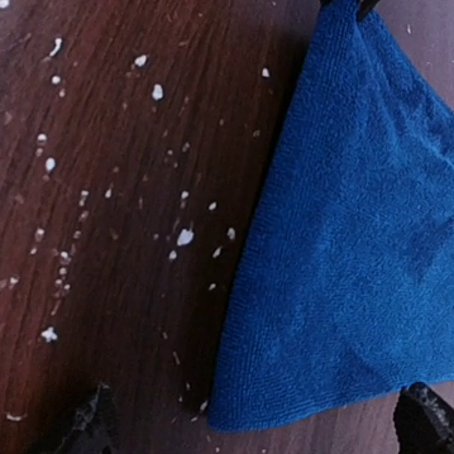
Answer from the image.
How big is the gap between the gripper tips and the blue cloth at (390, 273)? I need it in centimetres. No need to be exact. Just the number. 9
